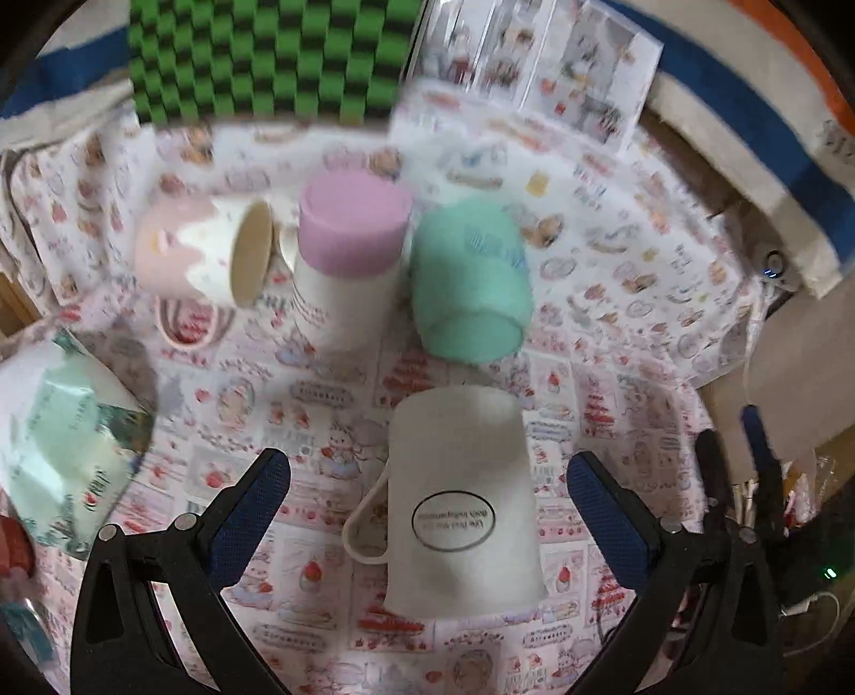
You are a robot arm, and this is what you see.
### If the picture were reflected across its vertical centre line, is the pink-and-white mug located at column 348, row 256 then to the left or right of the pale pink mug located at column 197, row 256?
left

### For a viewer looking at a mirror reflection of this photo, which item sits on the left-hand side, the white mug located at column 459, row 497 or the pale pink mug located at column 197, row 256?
the white mug

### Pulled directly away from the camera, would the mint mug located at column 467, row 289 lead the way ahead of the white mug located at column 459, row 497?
yes

